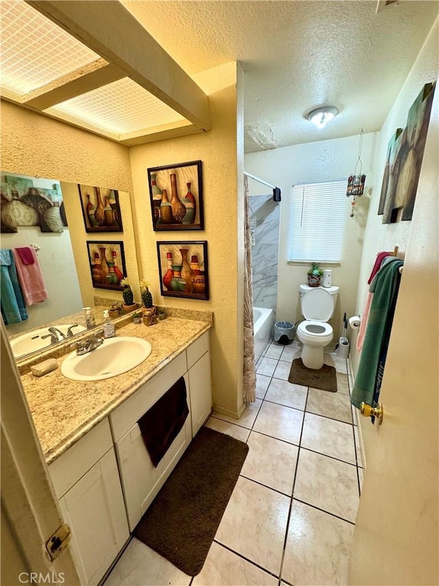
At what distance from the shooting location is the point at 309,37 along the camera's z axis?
1211mm

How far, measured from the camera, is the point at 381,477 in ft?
2.36

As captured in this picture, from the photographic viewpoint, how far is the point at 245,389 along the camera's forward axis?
2066mm

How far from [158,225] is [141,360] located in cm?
105

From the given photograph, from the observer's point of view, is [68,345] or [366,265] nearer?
[68,345]

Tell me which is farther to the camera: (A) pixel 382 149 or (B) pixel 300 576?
(A) pixel 382 149

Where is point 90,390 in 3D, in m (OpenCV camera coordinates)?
(-0.61, 0.46, 1.08)

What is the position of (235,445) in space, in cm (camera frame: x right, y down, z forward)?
(12, 116, 175)

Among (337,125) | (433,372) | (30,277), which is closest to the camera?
(433,372)

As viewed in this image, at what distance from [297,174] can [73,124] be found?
2.38 metres

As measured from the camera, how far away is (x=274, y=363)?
110 inches

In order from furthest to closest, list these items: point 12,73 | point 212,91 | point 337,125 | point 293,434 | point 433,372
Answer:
point 337,125, point 293,434, point 212,91, point 12,73, point 433,372

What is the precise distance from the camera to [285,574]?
3.61 ft

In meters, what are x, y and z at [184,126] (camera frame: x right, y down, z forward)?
(-0.22, -1.04, 1.43)

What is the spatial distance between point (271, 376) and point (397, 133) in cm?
234

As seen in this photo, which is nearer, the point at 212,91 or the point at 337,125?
the point at 212,91

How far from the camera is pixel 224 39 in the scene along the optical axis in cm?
121

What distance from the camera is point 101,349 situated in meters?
1.48

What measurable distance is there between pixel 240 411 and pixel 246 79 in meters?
2.55

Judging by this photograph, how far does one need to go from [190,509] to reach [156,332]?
3.59 feet

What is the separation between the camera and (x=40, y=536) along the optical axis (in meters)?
0.39

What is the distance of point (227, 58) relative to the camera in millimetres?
1350

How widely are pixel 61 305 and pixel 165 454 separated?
3.71 ft
